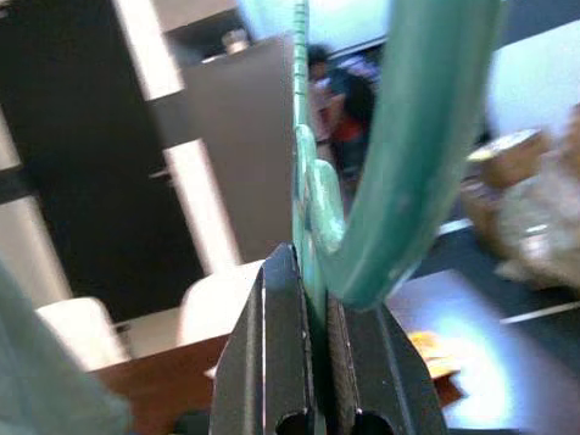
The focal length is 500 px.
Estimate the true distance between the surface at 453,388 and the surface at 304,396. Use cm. 51.7cm.
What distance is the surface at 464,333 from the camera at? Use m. 0.637m.
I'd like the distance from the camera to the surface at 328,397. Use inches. 3.3in.
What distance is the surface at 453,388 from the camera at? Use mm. 534mm.
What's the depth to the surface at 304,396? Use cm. 7.0cm.
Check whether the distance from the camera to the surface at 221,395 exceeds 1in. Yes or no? Yes.
